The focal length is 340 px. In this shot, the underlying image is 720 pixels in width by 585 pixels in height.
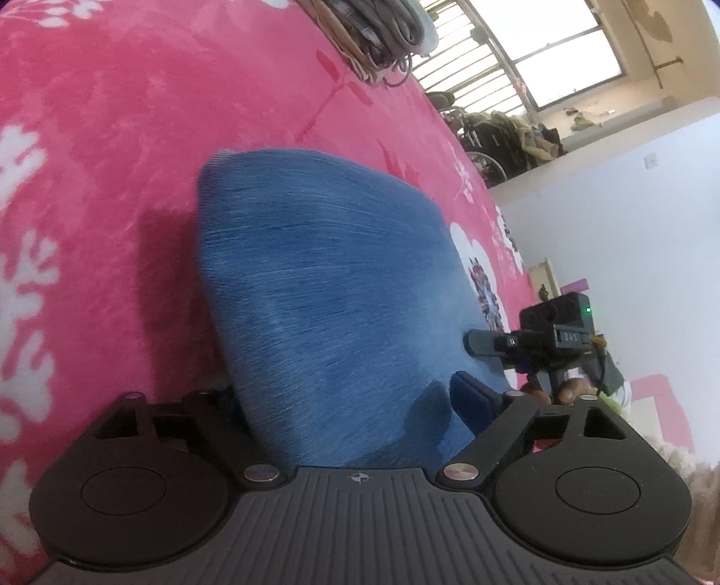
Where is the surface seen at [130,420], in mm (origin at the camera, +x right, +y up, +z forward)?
(-66, -35, 75)

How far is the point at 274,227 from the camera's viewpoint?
4.08 inches

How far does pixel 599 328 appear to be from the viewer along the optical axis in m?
1.663

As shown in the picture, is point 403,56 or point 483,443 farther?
point 403,56

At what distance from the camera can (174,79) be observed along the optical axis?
0.432ft

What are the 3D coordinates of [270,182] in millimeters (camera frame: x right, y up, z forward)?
(-31, 38, 106)

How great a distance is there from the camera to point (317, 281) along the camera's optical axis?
113 mm

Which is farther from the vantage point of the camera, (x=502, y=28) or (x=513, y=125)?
(x=502, y=28)

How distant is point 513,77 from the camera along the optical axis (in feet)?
8.189

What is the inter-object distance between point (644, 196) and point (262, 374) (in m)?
2.209

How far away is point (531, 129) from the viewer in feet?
6.102

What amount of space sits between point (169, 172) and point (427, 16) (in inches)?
22.41

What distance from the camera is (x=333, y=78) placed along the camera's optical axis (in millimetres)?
300

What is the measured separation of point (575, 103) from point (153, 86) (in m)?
3.676

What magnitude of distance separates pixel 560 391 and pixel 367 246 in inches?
9.78

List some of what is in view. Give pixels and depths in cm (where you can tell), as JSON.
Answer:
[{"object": "barred window", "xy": [540, 54]}, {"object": "folded blue denim garment", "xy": [324, 306], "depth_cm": 11.2}, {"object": "pink flowered blanket", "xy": [112, 134], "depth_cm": 9.9}]

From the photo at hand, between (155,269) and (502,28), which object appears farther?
(502,28)

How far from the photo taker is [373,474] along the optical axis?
0.062 m
